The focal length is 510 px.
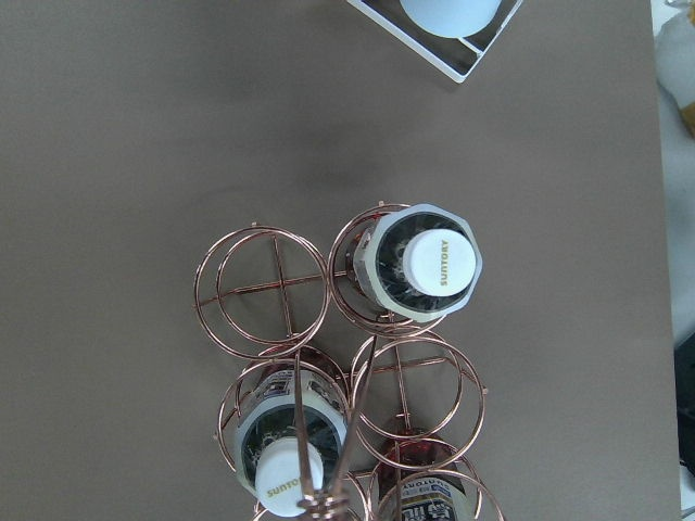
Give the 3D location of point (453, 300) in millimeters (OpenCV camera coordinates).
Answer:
(53, 18, 253)

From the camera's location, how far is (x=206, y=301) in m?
0.43

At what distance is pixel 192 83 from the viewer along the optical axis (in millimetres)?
432

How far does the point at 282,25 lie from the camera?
0.43 m

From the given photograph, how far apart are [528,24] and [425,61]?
0.09 metres

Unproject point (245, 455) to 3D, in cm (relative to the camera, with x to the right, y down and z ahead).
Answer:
(-5.1, 9.6, 25.2)

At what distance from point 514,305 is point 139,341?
0.32m

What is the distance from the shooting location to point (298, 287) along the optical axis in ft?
1.43

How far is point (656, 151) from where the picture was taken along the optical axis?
0.43 metres

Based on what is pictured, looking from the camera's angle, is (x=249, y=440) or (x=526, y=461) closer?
(x=249, y=440)

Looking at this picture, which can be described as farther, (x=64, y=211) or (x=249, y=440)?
(x=64, y=211)

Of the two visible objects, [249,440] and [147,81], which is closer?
[249,440]

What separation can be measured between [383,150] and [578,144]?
16.7cm

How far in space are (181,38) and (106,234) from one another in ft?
0.59

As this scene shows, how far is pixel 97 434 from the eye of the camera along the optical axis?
17.04 inches

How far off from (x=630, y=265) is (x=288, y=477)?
1.171ft

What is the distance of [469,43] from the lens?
1.379 ft

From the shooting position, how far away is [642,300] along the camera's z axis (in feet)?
1.43

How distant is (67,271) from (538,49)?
1.463ft

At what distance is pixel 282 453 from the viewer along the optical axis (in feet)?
0.73

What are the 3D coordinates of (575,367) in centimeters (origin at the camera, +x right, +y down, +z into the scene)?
(19.6, 9.0, 43.6)
